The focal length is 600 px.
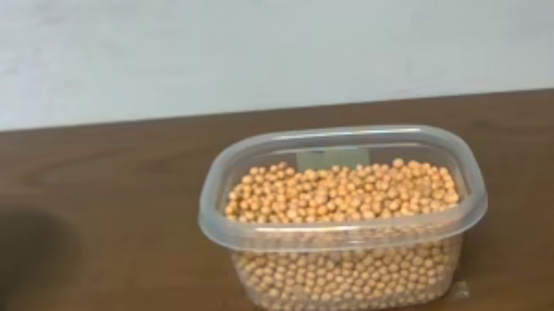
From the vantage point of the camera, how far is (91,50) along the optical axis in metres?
0.605

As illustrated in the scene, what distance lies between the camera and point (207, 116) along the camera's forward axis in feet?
2.047

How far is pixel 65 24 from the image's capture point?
1.949 feet

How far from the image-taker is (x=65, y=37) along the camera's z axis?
60.1 cm

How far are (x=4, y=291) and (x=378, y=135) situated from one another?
262mm

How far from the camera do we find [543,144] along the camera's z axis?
49.2 centimetres

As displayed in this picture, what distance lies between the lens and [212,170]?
14.54 inches

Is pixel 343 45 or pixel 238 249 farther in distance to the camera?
pixel 343 45

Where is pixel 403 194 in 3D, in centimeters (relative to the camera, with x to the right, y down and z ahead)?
(7.6, 2.3, 34.9)

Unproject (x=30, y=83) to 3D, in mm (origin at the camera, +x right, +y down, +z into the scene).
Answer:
(-234, -68, 622)

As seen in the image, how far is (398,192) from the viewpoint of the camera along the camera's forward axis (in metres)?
0.352

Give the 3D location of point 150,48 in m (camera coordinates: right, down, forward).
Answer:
(-0.118, -0.101, 0.601)

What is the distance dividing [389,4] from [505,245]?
0.921 feet

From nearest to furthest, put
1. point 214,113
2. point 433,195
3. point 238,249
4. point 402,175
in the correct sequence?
point 238,249, point 433,195, point 402,175, point 214,113

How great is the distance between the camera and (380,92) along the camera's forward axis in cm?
60.9

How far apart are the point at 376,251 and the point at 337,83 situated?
325 millimetres

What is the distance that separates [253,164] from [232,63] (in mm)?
234

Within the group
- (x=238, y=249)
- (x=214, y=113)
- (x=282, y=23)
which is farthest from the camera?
(x=214, y=113)

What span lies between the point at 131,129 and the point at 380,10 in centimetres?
26.8

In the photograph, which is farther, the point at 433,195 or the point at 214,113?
the point at 214,113

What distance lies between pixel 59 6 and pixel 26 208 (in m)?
0.197

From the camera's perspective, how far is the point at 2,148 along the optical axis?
2.013ft
